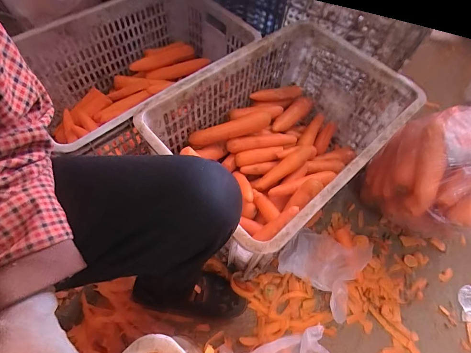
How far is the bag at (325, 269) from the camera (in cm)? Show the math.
Opposite edges: (282, 249), (353, 278)
True size ≈ 17.6 cm
Apparent size = √((353 - 282)² + (278 - 249)²) = 77 px
Focal length ≈ 280 px
Distance from the camera = focal length · true size / apparent size = 280 · 17.6 / 77 = 64.0 cm
